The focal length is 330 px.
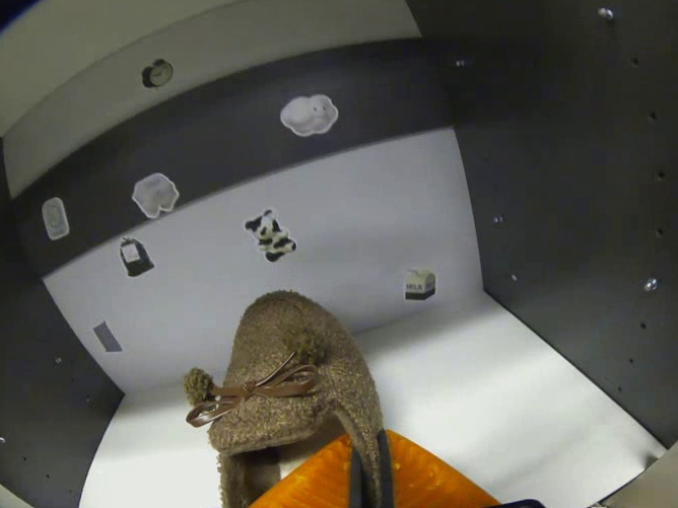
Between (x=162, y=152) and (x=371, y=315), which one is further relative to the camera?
(x=371, y=315)

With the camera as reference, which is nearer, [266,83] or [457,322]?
[266,83]

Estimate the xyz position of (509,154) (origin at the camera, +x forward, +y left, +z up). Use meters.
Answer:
(0.220, -0.132, 0.092)

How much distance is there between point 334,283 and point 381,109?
0.689 feet

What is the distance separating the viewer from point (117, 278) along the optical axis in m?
0.311

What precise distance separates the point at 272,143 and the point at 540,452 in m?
0.365

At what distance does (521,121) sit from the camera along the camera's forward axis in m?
0.186

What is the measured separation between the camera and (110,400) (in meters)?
0.317

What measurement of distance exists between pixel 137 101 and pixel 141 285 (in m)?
0.226

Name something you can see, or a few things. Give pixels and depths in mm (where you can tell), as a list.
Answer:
- brown fuzzy shoe (291, 372)
- white shelf (525, 392): 209 mm

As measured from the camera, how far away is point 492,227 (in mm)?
296

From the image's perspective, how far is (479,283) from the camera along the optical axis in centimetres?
36.7

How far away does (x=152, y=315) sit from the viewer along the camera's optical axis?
33.1 cm

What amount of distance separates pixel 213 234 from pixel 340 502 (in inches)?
11.35

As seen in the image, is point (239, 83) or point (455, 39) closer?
point (455, 39)

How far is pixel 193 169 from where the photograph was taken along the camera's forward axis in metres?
0.285

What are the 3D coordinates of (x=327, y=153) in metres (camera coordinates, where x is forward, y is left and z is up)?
(0.296, 0.012, 0.109)

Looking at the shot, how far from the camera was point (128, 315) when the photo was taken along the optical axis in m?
0.327
